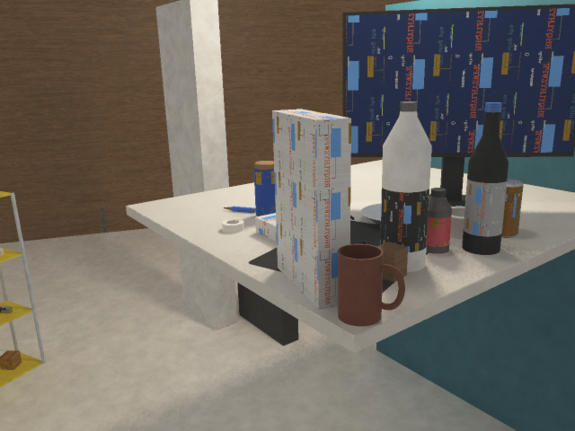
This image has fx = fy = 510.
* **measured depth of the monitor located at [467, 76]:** 1.3m
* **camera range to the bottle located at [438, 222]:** 1.0m
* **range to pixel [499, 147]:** 1.0m
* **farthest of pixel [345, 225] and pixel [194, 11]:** pixel [194, 11]
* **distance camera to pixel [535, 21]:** 1.2m
